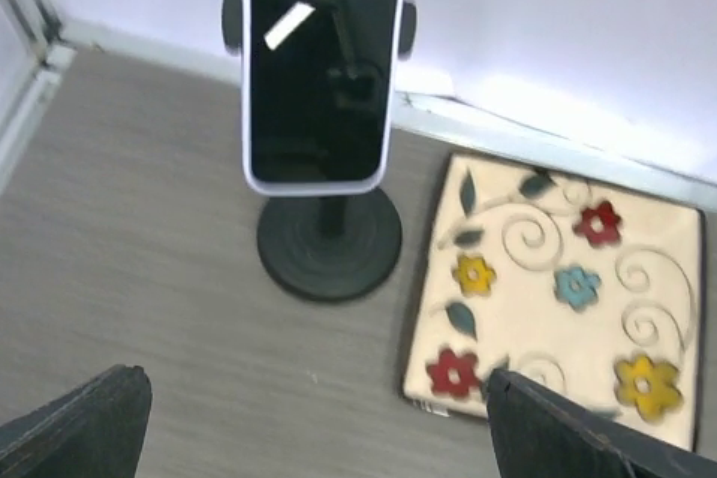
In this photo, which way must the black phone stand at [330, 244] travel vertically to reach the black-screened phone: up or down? up
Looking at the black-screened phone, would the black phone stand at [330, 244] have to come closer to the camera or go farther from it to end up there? closer
